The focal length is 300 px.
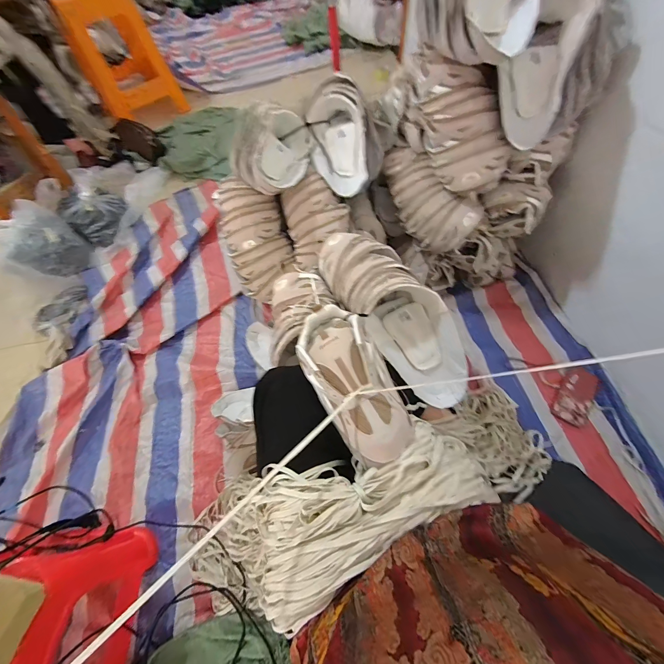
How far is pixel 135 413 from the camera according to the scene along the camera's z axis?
0.812 metres

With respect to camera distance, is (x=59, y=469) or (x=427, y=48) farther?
(x=59, y=469)

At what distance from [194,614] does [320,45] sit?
8.312 feet

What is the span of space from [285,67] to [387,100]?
1.292 metres

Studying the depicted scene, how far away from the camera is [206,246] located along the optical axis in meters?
1.075

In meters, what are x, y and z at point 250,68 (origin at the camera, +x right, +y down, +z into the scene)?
(-0.474, -1.524, 1.727)

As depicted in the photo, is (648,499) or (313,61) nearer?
(648,499)

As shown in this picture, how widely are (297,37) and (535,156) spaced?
179.2cm

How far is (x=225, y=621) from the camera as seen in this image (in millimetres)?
605

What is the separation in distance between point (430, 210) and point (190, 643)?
3.542 ft

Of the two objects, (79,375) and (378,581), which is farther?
(79,375)

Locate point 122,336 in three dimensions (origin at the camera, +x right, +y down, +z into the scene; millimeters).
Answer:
(-667, 13, 950)

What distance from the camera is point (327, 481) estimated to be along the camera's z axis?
42.2cm

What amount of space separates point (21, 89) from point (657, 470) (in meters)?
2.194

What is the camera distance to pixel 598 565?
291mm

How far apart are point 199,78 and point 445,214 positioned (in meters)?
1.797

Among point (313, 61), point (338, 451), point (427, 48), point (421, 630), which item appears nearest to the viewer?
point (421, 630)

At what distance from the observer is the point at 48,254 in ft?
3.332

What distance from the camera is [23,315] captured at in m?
0.891

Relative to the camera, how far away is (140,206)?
120.6cm

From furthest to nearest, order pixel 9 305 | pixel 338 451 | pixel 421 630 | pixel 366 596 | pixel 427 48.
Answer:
pixel 9 305, pixel 427 48, pixel 338 451, pixel 366 596, pixel 421 630

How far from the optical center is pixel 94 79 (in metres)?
1.322

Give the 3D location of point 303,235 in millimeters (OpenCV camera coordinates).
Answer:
(-77, -257, 796)
